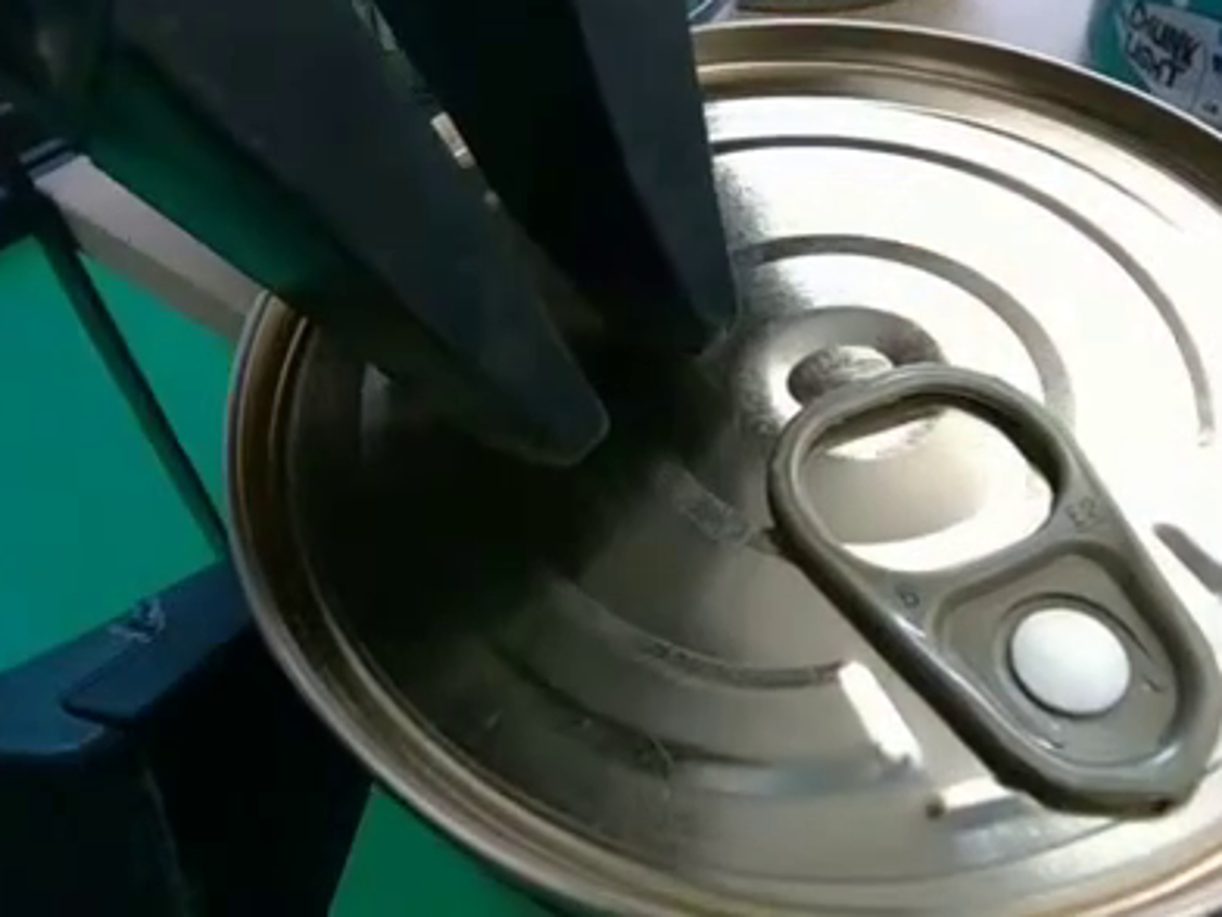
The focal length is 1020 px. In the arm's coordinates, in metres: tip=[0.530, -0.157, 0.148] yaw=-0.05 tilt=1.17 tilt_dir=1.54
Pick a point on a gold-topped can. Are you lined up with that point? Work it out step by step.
Gold-topped can: at (1130, 329)
Spot straight below the gripper: (824, 530)
Offset right in the picture ≈ 0.024 m
Offset up in the picture ≈ -0.004 m
Picture right, in the arm's axes = (cos(yaw), sin(yaw)) = (cos(-0.05), sin(-0.05)) = (0.999, -0.050)
Picture up, in the arm's axes = (-sin(yaw), cos(yaw)) = (0.050, 0.999)
Move = offset right · picture right + offset up · picture up = 0.024 · (0.999, -0.050) + (-0.004) · (0.050, 0.999) = (0.024, -0.005) m
Goal = tip + move = (0.530, -0.157) + (0.024, -0.005) = (0.554, -0.162) m
Distance to move = √(0.024² + (-0.005)²) = 0.025 m
Lined up (within 0.02 m)? 0.025 ≥ 0.02, so no
